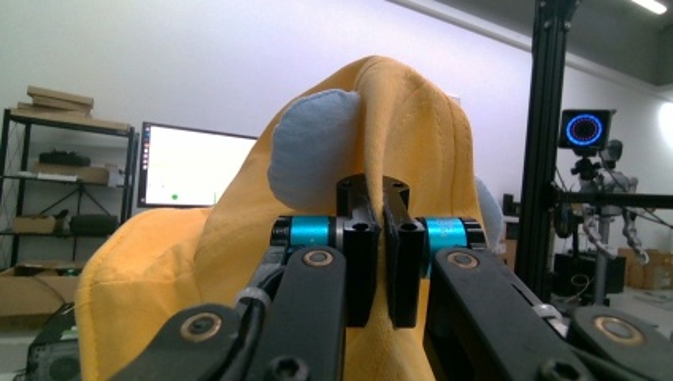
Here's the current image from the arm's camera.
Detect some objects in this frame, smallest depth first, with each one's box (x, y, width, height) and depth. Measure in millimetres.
black ring light camera: [559, 110, 55, 47], 1067 mm
computer monitor: [137, 122, 119, 86], 1524 mm
cardboard box: [0, 260, 83, 69], 1851 mm
cardboard box: [13, 214, 50, 19], 2280 mm
black metal shelf: [0, 110, 140, 157], 2346 mm
cardboard box: [32, 162, 78, 24], 2422 mm
cardboard box: [500, 240, 17, 31], 2870 mm

